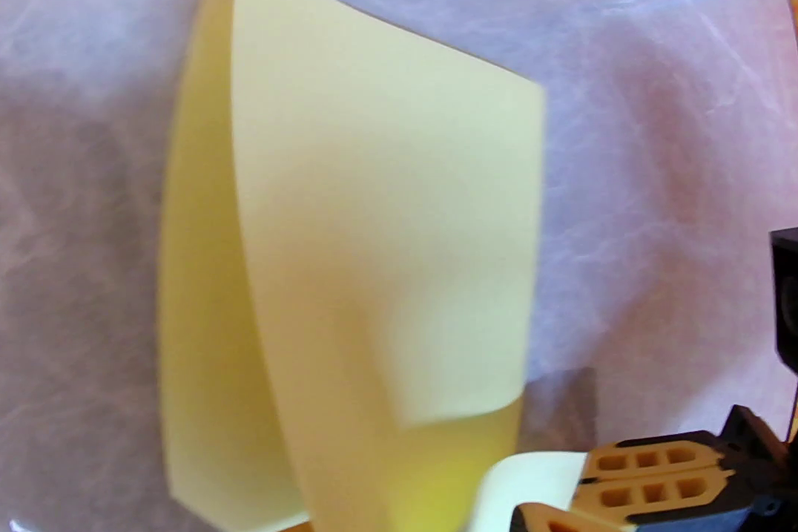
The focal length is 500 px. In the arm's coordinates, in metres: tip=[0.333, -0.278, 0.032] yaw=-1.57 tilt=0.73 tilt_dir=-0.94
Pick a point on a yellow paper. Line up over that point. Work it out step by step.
Yellow paper: pixel (386, 150)
Spot straight below the gripper: (365, 471)
Gap right in the image ≈ 0.008 m
Gap up in the image ≈ 0.070 m
Image right, in the arm's axes = (cos(yaw), sin(yaw)) = (cos(-1.57), sin(-1.57)) = (0.001, -1.000)
Image up, in the arm's axes = (-sin(yaw), cos(yaw)) = (1.000, 0.001)
Move = gap right * image right + gap up * image up = 0.008 * (0.001, -1.000) + 0.070 * (1.000, 0.001) = (0.070, -0.008) m
Goal = tip + move = (0.333, -0.278) + (0.070, -0.008) = (0.403, -0.286) m
Length of the move = sqrt(0.070^2 + (-0.008)^2) = 0.070 m
Lined up before moving (within 0.02 m)? 0.070 >= 0.02, so no
